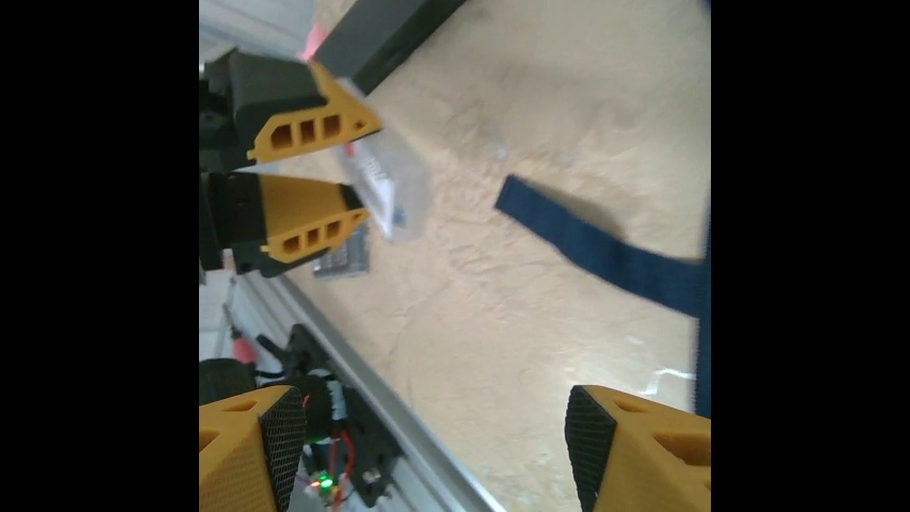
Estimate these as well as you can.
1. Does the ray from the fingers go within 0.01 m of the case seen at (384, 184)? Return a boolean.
False
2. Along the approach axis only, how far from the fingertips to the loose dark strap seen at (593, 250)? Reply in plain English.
It's 0.135 m.
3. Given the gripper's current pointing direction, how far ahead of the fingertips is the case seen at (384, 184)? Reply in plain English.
About 0.112 m along the axis.
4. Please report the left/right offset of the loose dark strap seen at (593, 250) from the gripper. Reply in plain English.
Roughly 0.085 m right.
